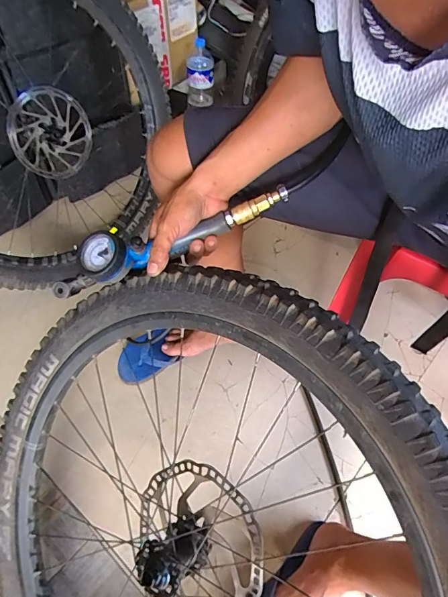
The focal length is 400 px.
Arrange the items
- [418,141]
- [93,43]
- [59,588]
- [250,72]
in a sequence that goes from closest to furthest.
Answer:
1. [418,141]
2. [59,588]
3. [93,43]
4. [250,72]

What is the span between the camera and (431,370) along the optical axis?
93.7 centimetres

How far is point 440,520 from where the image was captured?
32.4 cm

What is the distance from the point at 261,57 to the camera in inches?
46.55

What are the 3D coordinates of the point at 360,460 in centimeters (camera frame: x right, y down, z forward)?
(27.2, 32.3, 80.5)

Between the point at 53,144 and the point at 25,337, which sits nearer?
the point at 53,144

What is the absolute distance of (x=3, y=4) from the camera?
2.632 ft

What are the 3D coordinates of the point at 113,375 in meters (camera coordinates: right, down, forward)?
(-0.243, 0.169, 0.890)

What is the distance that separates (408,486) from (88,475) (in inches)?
25.21

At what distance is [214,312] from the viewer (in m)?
0.452

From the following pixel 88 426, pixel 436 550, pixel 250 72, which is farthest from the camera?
pixel 250 72

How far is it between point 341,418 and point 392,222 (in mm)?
259

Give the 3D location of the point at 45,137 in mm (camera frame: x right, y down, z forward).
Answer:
(-366, -329, 827)

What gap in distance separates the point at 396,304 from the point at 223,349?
0.446 metres

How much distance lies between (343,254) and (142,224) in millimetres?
561

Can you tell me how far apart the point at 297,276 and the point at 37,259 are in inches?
25.88

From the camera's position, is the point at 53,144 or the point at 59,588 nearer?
the point at 59,588

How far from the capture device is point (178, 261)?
0.566 meters

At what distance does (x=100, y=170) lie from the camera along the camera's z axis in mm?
1182

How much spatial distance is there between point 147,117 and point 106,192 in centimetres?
29.8

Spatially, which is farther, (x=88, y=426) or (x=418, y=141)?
(x=88, y=426)

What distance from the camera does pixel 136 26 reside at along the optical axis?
0.916 meters

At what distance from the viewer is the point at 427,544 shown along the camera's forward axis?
336 millimetres
